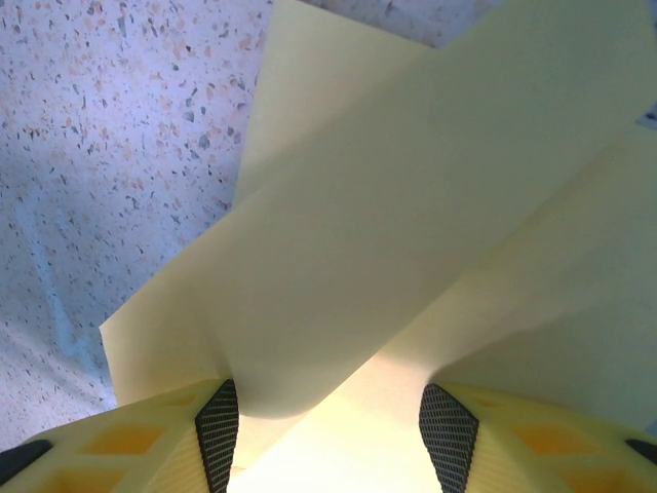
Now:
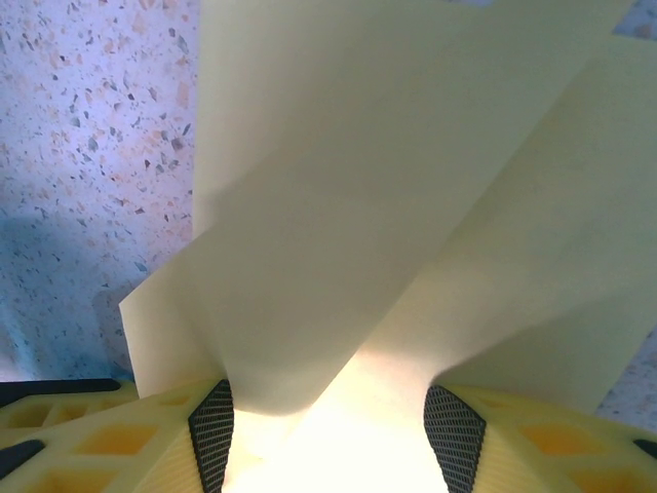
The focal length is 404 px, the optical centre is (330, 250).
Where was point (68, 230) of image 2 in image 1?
[158, 224]
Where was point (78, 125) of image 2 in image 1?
[191, 120]
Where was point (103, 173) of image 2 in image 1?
[210, 172]
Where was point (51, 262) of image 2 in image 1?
[134, 252]
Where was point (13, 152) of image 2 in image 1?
[114, 138]
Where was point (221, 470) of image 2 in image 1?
on the gripper
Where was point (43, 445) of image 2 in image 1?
on the gripper
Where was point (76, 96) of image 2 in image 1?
[195, 89]
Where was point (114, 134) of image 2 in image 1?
[231, 134]
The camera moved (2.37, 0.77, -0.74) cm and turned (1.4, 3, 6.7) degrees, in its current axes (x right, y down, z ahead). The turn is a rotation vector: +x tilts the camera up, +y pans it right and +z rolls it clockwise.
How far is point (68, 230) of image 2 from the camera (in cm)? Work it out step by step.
Same point in image 1: (158, 224)
Lens distortion: small
With the camera's turn undone = (158, 224) rotated by (-1.4, -3, -6.7) degrees = (131, 255)
Parallax in x = 131 - 68 = 63 px
Pixels from centre = 131 - 330 = -199 px
Depth = (focal length * move right - pixels from centre * move ahead) / parallax = (404 * 2.37 - (-199) * (-0.74)) / 63 = (957.48 - 147.26) / 63 = 810.22 / 63 = 12.9 cm
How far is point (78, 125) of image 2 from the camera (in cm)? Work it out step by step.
Same point in image 1: (191, 120)
Lens distortion: small
With the camera's turn undone = (191, 120) rotated by (-1.4, -3, -6.7) degrees = (154, 147)
Parallax in x = 154 - 78 = 76 px
Pixels from centre = 154 - 330 = -176 px
Depth = (focal length * move right - pixels from centre * move ahead) / parallax = (404 * 2.37 - (-176) * (-0.74)) / 76 = (957.48 - 130.24) / 76 = 827.24 / 76 = 10.9 cm
